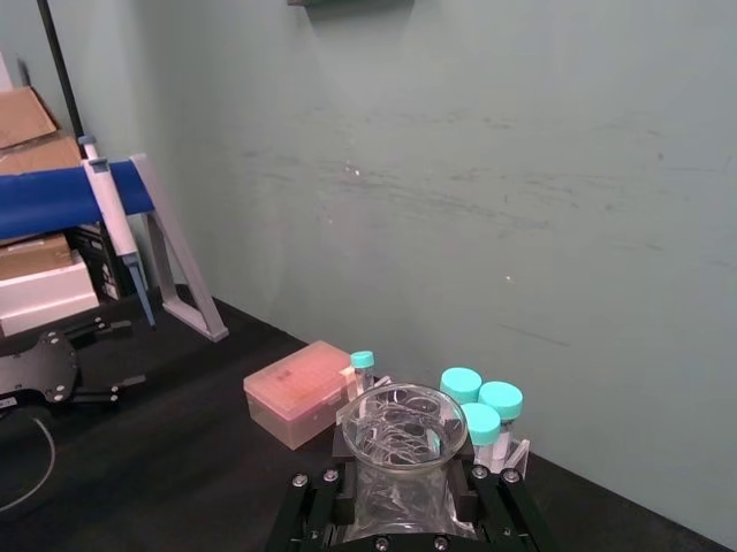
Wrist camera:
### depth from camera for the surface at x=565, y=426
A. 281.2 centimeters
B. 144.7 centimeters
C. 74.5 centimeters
C. 74.5 centimeters

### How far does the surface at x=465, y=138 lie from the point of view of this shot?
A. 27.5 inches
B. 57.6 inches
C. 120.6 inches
A. 27.5 inches

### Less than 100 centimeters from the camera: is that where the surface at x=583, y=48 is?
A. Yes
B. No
A. Yes

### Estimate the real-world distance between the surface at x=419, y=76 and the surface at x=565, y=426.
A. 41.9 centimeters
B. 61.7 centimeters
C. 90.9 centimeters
B. 61.7 centimeters

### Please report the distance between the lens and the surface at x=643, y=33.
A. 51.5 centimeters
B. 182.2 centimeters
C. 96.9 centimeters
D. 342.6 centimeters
A. 51.5 centimeters

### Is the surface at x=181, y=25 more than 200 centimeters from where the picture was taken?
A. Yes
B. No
B. No

